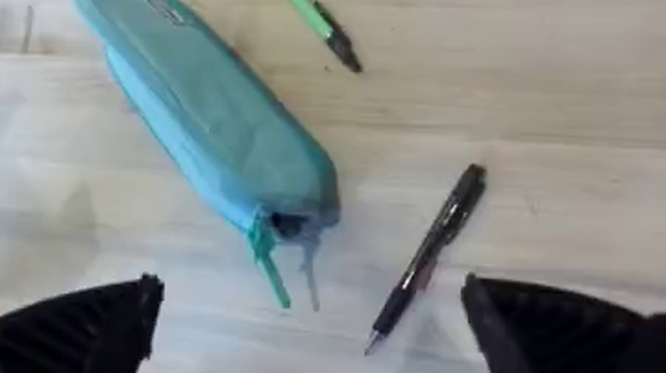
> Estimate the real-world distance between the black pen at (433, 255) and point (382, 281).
4.0cm
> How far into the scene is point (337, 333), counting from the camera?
46.2cm
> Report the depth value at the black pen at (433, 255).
44.7cm
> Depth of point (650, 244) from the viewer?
41.5cm
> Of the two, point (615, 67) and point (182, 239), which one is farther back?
point (182, 239)
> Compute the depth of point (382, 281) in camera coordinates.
46.0cm
